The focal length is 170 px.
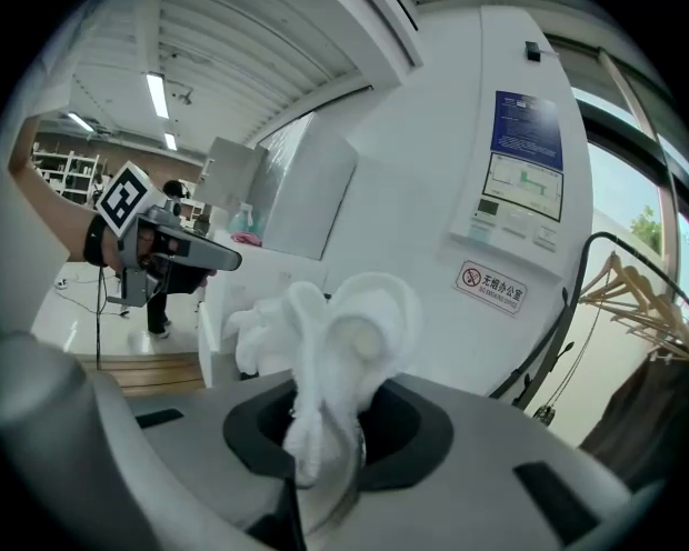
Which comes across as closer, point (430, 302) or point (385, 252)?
point (430, 302)

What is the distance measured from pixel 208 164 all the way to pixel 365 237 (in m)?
1.044

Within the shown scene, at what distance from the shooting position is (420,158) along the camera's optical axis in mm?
672

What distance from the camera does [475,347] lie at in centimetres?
48.8

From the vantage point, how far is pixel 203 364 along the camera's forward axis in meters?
0.767

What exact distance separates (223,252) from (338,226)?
2.627 ft

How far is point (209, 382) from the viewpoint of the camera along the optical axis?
0.660 m

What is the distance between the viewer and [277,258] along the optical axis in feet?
2.252

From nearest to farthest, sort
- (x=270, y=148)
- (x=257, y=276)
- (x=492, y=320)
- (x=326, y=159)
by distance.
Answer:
(x=492, y=320) < (x=257, y=276) < (x=326, y=159) < (x=270, y=148)

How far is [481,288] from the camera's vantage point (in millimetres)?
502

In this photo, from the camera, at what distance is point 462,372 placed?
0.495 metres

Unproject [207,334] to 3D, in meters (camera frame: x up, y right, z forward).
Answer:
(-0.289, -0.677, 0.661)

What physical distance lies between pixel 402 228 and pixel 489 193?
374 mm

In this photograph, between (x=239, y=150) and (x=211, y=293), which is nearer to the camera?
(x=211, y=293)

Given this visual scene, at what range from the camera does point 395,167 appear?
0.749 metres

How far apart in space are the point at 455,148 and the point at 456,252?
496 millimetres

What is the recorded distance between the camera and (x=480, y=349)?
47.4 centimetres

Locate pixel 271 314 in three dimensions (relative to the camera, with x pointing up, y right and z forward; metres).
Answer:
(-0.126, -0.233, 0.503)

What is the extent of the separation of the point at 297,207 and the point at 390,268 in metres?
0.515

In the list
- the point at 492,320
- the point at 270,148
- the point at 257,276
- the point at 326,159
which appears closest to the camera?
the point at 492,320

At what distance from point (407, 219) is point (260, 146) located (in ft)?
3.228

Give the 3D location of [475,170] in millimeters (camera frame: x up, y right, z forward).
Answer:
(416, 510, 498)

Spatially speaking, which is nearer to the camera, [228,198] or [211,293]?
[211,293]
